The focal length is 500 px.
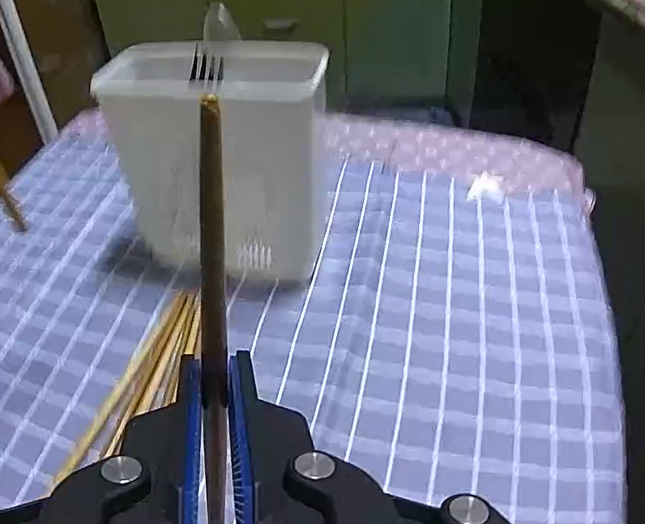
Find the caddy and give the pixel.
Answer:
(211, 155)

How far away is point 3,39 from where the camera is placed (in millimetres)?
1014

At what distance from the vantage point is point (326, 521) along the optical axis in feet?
0.242

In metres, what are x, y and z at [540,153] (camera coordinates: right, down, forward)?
(0.240, -0.112, 0.495)

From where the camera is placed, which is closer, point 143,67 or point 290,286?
point 143,67

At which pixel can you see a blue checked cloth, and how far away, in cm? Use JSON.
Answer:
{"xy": [454, 332], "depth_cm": 33.8}

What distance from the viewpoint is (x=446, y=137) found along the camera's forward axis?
1.682 ft

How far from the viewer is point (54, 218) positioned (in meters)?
0.425

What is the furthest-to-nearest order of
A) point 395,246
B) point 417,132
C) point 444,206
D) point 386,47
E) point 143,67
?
point 386,47 → point 417,132 → point 444,206 → point 395,246 → point 143,67

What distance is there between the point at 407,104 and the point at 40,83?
4.470 ft

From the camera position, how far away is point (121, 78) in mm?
302

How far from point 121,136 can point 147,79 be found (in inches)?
2.14

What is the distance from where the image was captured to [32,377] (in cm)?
30.2

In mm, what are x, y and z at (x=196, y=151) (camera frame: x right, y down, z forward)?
(-76, -68, 295)

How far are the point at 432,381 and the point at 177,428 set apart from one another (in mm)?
242

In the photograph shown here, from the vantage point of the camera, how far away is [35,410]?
0.283 meters

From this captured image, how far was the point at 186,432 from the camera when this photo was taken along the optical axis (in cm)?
9.4

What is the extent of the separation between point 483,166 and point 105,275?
36.7 cm

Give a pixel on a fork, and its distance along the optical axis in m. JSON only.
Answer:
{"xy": [206, 65], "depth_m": 0.311}

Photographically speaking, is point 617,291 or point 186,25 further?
point 186,25

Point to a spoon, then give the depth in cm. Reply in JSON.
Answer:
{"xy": [219, 21], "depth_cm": 29.2}
